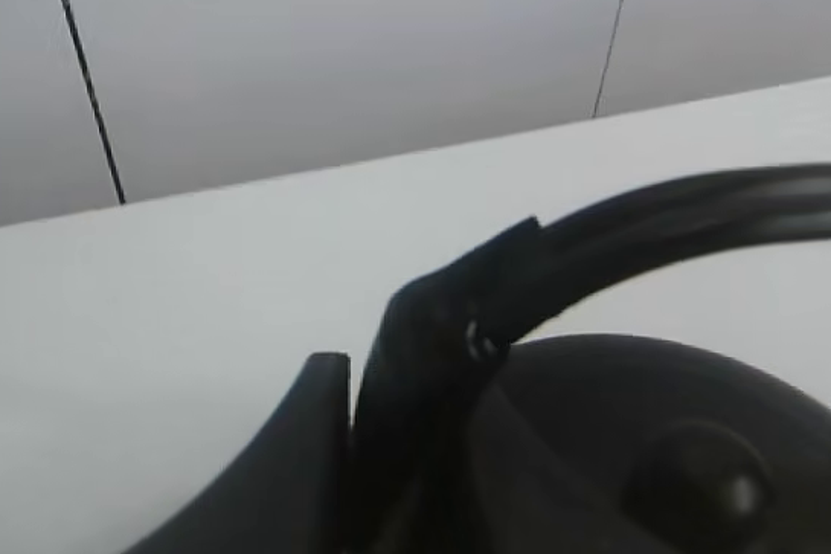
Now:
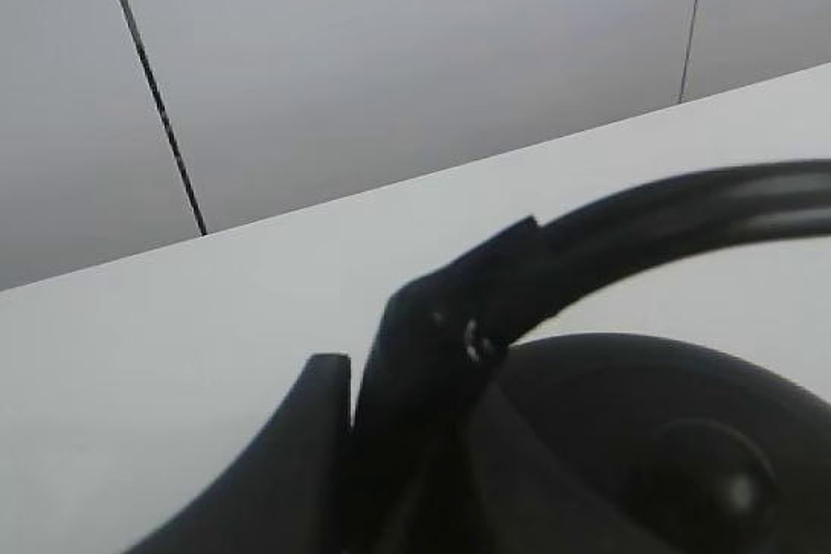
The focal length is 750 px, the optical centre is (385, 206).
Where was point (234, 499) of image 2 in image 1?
on the gripper
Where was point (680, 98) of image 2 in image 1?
[596, 113]
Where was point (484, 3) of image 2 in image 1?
[416, 5]
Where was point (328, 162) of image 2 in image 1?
[251, 141]
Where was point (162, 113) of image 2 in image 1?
[86, 76]
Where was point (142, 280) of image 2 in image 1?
[51, 241]
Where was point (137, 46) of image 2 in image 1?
[64, 5]
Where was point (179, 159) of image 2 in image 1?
[101, 124]
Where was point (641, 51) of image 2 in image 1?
[561, 66]
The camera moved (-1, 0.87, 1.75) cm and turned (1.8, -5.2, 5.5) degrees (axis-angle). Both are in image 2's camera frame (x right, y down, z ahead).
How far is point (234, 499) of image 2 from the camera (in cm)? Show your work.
In image 1: it moves with the camera, so can't triangulate
Estimated depth ≈ 7.5 cm
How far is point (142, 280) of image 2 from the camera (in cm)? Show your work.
In image 1: (51, 241)
Lens distortion: small
Without the rotation = (51, 241) rotated by (-1.8, 5.2, -5.5) degrees = (135, 291)
Parallax in y = 291 - 280 = 11 px
Pixels from centre = 291 - 206 = 85 px
Depth = (focal length * move down - pixels from centre * move ahead) / parallax = (750 * 0.87 - 85 * 1.75) / 11 = (652.5 - 148.75) / 11 = 503.75 / 11 = 45.8 cm
